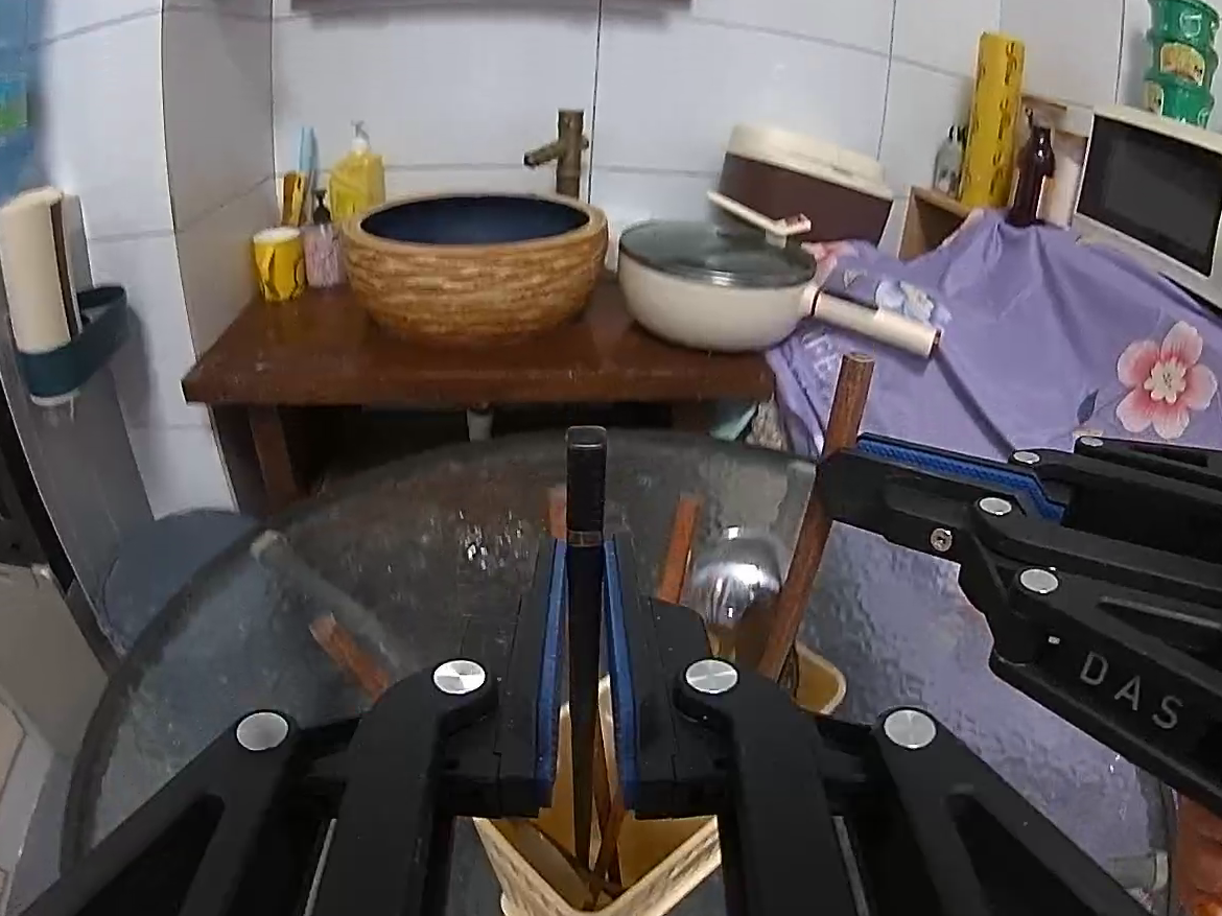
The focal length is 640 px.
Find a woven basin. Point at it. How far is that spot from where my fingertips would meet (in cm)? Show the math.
Where the fingertips would meet: at (587, 555), depth ≈ 13.1 cm
Woven basin: at (477, 266), depth ≈ 74.7 cm
Forward = object depth - fingertip depth = 74.7 - 13.1 = 61.6 cm
Right of the fingertips ≈ -13.1 cm
Down from the fingertips ≈ -18.0 cm
Straight-line distance = √(forward² + right² + down²) = √(61.6² + (-13.1)² + (-18.0)²) = 65.5 cm
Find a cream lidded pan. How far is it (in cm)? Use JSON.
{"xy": [710, 292], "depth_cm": 78.3}
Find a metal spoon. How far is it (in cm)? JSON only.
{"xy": [733, 587], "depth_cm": 25.5}
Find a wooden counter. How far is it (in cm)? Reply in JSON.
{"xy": [475, 366], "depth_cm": 79.9}
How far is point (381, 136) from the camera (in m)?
1.05
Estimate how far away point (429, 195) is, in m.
1.02
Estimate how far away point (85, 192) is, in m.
0.64
